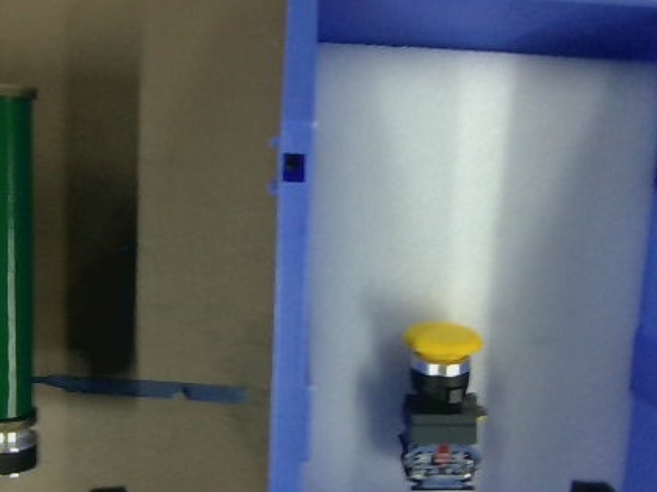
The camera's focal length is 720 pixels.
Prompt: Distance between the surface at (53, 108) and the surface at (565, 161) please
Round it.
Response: 27 cm.

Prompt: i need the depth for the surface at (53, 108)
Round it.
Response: 38 cm.

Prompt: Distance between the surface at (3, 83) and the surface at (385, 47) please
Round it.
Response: 20 cm.

